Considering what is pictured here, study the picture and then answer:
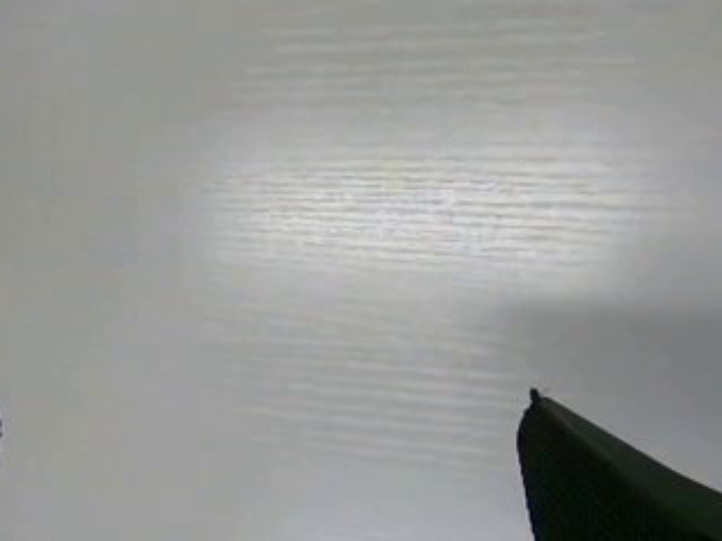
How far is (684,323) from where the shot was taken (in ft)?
0.82

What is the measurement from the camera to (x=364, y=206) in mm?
287

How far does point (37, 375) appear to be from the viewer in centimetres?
35.2

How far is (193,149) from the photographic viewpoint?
0.31 meters

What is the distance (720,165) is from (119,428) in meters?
0.23

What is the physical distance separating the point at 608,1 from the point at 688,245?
7.0 centimetres

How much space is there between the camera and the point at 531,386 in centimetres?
26.9

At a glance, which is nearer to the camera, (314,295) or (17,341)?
(314,295)

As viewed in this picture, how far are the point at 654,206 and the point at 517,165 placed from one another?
0.130ft

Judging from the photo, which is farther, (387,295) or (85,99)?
(85,99)

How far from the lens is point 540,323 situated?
10.51 inches

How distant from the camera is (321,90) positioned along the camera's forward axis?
28.9cm

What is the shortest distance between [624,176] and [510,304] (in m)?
0.05

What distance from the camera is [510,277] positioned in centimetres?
27.0

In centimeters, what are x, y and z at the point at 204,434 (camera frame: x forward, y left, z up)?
(31.9, 5.7, -5.9)

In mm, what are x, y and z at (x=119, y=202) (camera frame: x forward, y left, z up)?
(327, 89, 25)

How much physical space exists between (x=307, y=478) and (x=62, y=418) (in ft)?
0.36

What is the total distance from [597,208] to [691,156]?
28 mm

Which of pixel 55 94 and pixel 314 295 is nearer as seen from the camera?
pixel 314 295

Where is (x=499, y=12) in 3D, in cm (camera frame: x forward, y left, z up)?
(26.3, -3.9, 7.4)

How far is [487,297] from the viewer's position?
273 mm
